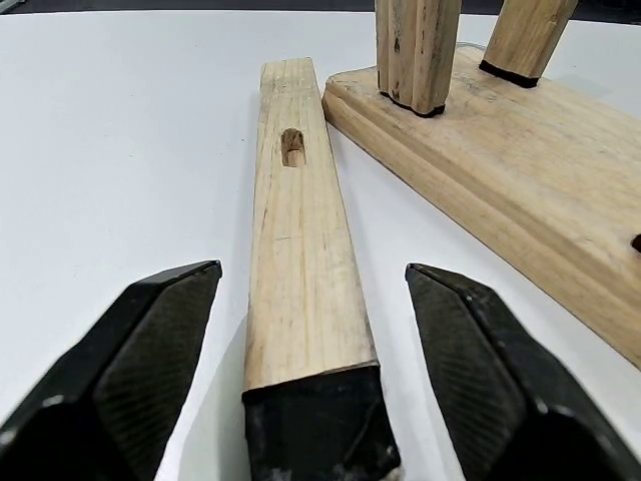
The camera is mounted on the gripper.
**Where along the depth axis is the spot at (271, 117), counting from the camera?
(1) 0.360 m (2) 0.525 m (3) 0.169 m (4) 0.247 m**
(3) 0.169 m

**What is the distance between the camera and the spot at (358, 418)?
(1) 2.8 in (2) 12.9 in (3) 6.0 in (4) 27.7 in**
(1) 2.8 in

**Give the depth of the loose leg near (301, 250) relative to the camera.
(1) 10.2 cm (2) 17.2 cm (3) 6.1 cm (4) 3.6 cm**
(1) 10.2 cm

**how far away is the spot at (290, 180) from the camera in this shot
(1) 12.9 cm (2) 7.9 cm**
(1) 12.9 cm

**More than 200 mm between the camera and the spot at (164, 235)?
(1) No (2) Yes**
(1) No

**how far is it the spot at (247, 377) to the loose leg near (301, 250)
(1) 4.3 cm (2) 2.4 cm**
(1) 4.3 cm

